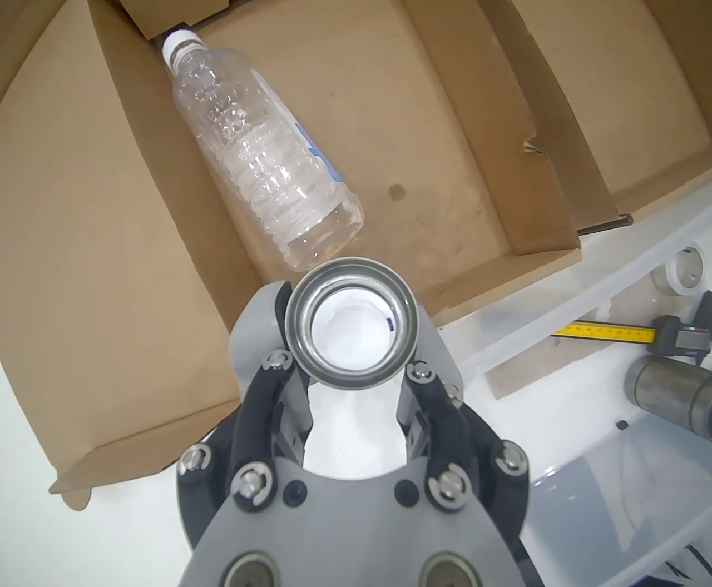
Would a 100 millimetres slot accommodate the plastic bottle widthwise?
Yes
I'm curious how long the plastic bottle is. [millimetres]
188
What's the spatial distance between the plastic bottle located at (260, 150) and the yellow rule located at (604, 330) (millimetres)?
301
Who's farther from the camera here, the metal-rimmed can or the plastic bottle?
plastic bottle
